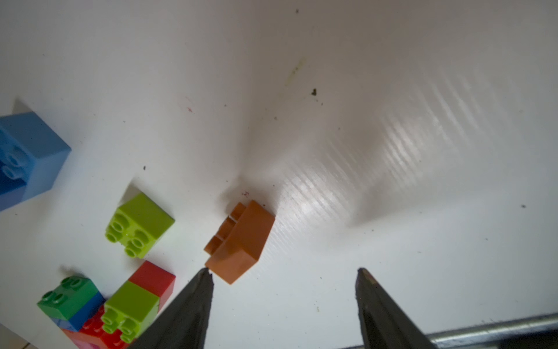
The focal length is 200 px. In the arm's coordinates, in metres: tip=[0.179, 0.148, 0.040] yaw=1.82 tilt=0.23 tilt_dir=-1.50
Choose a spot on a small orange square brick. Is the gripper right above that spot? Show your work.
Small orange square brick: at (241, 242)
Where the gripper would land: (295, 231)
Gap right in the image ≈ -0.024 m
Gap up in the image ≈ 0.012 m (measured in the arm's xy plane; from this camera angle, the point appears below the landing spot)
Image right, in the arm's axes = (cos(yaw), sin(yaw)) = (cos(1.82), sin(1.82)) = (-0.247, 0.969)
Image up, in the arm's axes = (-sin(yaw), cos(yaw)) = (-0.969, -0.247)
Move = gap right × image right + gap up × image up = -0.024 × (-0.247, 0.969) + 0.012 × (-0.969, -0.247) = (-0.006, -0.026) m
Target = tip + move = (0.179, 0.148) + (-0.006, -0.026) = (0.173, 0.122) m
Length of the move = √((-0.006)² + (-0.026)²) = 0.027 m
Lined up (within 0.02 m)? 0.027 ≥ 0.02, so no
